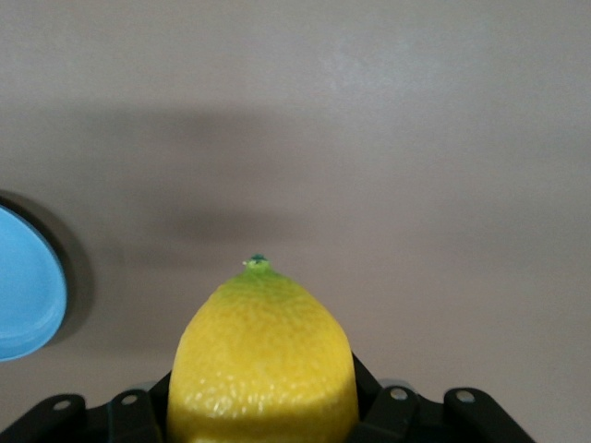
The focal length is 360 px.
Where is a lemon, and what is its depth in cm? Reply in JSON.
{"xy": [263, 374], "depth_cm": 9.4}
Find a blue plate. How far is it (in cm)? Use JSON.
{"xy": [33, 291], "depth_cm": 38.8}
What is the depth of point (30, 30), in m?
0.318
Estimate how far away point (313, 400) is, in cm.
9.5
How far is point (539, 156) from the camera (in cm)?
35.8
